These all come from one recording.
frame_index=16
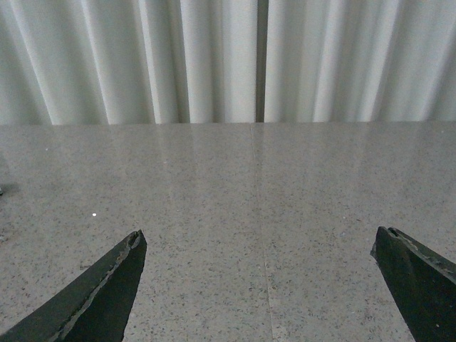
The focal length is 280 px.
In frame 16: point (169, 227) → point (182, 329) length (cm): 13.2
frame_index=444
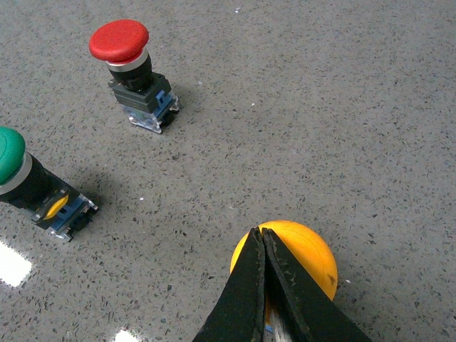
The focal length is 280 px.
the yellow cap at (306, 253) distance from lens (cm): 9.9
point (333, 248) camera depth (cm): 17.3
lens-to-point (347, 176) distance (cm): 19.6
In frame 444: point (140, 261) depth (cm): 18.1
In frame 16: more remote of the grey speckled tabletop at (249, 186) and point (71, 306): grey speckled tabletop at (249, 186)
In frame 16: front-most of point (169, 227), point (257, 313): point (257, 313)
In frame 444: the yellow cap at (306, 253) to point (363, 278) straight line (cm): 8.8
